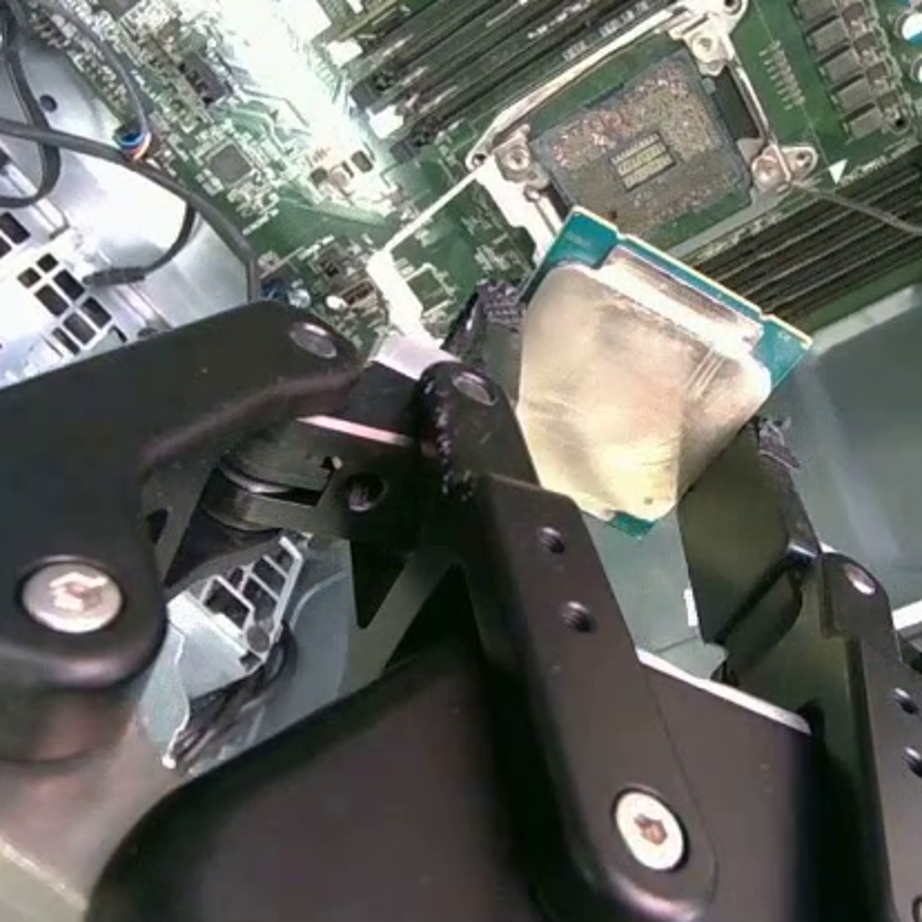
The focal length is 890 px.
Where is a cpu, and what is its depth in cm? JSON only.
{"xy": [635, 399], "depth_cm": 14.6}
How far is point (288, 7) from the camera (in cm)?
27.3
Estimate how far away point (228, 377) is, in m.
0.090
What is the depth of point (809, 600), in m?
0.116
